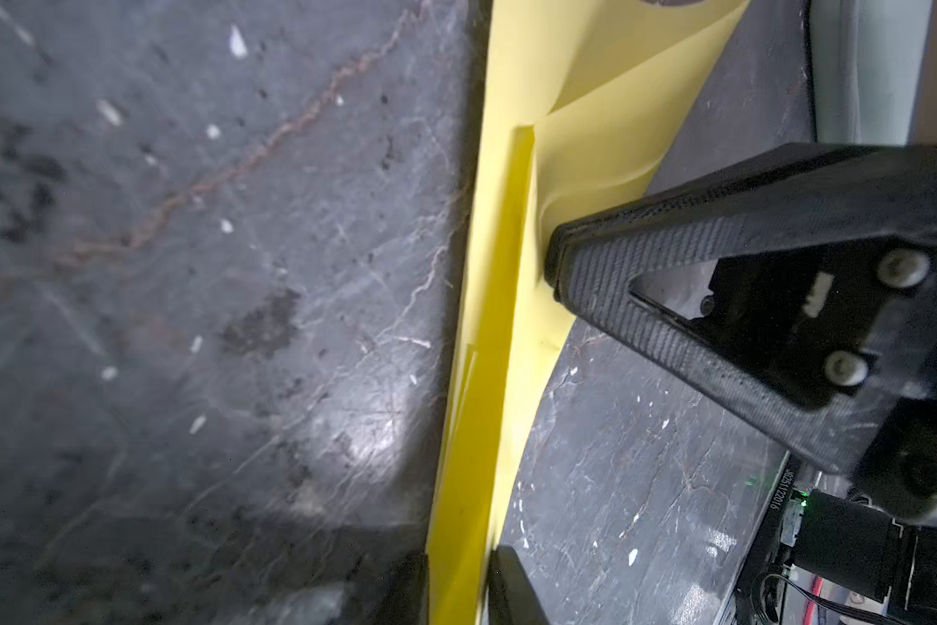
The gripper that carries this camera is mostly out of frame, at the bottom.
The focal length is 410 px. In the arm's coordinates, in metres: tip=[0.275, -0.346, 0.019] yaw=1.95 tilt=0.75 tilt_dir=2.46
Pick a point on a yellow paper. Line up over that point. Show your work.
Yellow paper: pixel (550, 107)
Going straight down, the gripper lands at: (455, 579)
Offset right in the picture ≈ 0.031 m
Offset up in the picture ≈ 0.105 m
Picture right, in the arm's axes = (cos(yaw), sin(yaw)) = (cos(1.95), sin(1.95)) = (-0.370, 0.929)
Picture up, in the arm's axes = (-sin(yaw), cos(yaw)) = (-0.929, -0.370)
Move = offset right × picture right + offset up × picture up = 0.031 × (-0.370, 0.929) + 0.105 × (-0.929, -0.370) = (-0.109, -0.010) m
New position = tip + move = (0.275, -0.346) + (-0.109, -0.010) = (0.166, -0.356) m
Distance to move = √((-0.109)² + (-0.010)²) = 0.109 m
Already lined up (within 0.02 m)? 0.109 ≥ 0.02, so no
